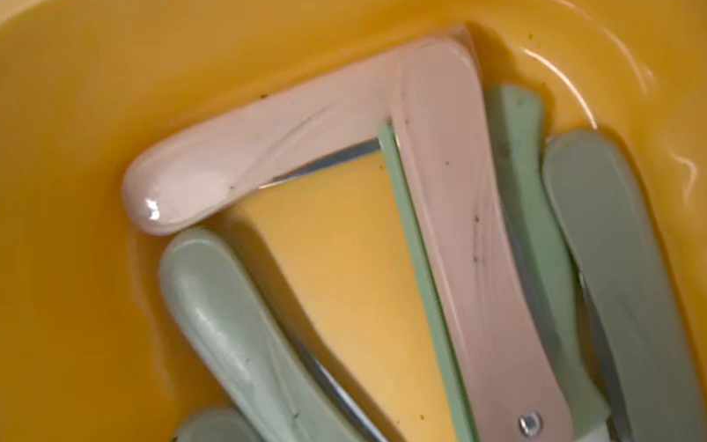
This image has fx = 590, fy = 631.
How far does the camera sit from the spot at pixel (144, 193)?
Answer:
162 mm
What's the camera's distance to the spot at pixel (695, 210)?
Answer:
119 mm
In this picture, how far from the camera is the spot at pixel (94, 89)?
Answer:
140 mm
